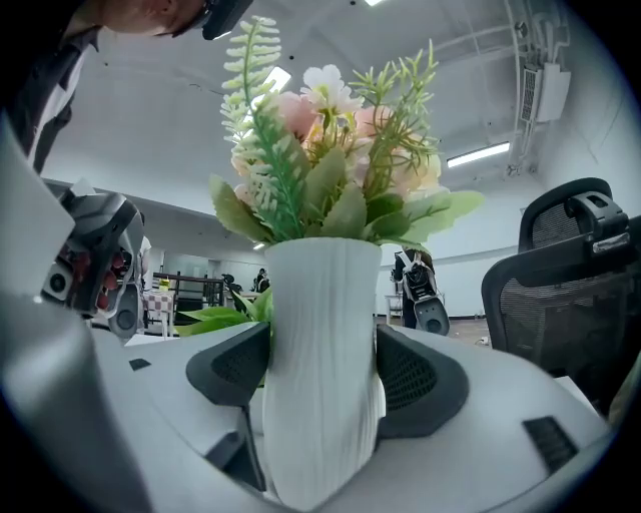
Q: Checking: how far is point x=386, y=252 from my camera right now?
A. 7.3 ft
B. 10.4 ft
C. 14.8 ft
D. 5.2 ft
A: C
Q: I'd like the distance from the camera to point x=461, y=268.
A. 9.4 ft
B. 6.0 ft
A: A
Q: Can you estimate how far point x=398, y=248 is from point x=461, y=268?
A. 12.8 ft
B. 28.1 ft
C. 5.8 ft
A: C
